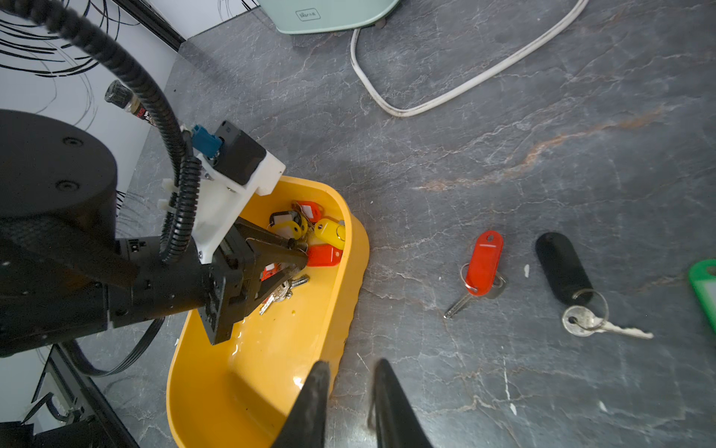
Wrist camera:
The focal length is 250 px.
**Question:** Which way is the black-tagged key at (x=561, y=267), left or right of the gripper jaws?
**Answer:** Right.

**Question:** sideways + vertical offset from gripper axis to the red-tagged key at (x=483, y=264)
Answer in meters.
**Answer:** 0.100 m right, 0.023 m down.

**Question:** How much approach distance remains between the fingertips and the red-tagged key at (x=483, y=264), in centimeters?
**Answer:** 9.5 cm.

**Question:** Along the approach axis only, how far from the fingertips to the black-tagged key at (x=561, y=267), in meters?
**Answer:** 0.081 m.

